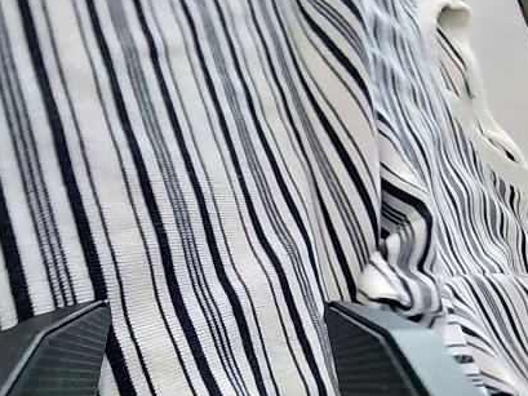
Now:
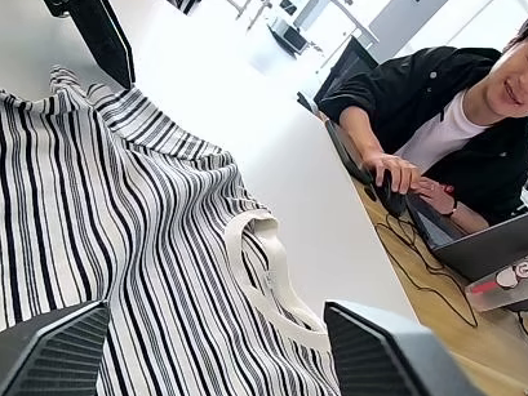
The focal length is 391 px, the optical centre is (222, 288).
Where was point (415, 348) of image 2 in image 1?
on the gripper
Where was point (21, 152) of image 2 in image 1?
out of view
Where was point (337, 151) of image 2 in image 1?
[519, 2]
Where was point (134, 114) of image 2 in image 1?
out of view
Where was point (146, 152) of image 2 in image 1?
out of view
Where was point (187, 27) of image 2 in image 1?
out of view
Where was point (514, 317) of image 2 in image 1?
out of view
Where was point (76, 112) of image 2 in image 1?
out of view
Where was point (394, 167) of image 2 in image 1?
out of view
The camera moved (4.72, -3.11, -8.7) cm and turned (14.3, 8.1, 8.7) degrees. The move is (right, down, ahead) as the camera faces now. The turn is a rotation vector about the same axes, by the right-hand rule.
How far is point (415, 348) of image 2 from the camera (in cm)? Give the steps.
Match in image 1: it moves with the camera, so can't triangulate
Estimated depth ≈ 6.7 cm
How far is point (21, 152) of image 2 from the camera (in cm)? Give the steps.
Match in image 1: out of view, so can't triangulate
Estimated depth ≈ 25.1 cm
